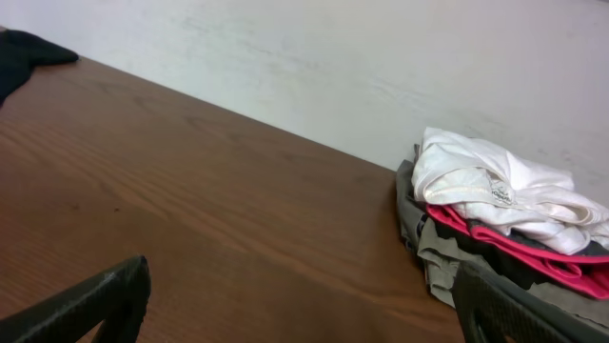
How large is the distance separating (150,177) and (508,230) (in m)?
0.435

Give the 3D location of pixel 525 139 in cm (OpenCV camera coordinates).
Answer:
(38.8, -5.3, 52.9)

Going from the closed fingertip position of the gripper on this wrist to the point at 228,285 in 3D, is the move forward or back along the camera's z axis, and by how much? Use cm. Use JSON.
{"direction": "forward", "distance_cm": 19.6}

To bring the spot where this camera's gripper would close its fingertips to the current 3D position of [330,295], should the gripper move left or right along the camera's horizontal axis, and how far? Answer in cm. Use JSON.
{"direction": "right", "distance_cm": 3.0}

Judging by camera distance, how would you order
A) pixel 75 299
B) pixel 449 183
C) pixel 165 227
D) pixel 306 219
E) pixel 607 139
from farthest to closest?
1. pixel 607 139
2. pixel 306 219
3. pixel 449 183
4. pixel 165 227
5. pixel 75 299

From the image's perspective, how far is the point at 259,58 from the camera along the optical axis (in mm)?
598

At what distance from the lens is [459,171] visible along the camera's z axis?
1.235 feet

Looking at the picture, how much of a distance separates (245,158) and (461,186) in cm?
31.3

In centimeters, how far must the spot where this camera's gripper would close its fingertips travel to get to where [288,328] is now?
20.4

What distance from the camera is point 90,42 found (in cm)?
68.6

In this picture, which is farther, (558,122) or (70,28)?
(70,28)

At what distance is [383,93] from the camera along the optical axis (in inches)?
22.11

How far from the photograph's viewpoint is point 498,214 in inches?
13.58

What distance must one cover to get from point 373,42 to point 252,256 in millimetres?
414

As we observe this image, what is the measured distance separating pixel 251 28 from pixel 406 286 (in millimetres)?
507

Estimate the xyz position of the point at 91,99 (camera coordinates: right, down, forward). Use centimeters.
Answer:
(-36.6, -12.3, 53.3)

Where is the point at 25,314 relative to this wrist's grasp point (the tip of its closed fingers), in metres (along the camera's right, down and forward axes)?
(-0.054, -0.007, -0.035)

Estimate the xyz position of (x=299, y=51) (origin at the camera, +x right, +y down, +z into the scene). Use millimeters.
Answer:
(-5, -220, 573)

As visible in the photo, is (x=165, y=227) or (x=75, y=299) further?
(x=165, y=227)

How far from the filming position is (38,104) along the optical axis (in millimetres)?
474

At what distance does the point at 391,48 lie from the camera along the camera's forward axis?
0.530 metres

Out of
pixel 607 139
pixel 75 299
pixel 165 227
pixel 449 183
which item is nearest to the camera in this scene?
pixel 75 299

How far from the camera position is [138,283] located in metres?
0.090

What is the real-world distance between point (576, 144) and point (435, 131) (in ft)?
0.841

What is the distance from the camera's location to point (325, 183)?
50.1cm

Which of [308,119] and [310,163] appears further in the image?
[308,119]

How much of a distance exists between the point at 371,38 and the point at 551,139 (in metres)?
0.350
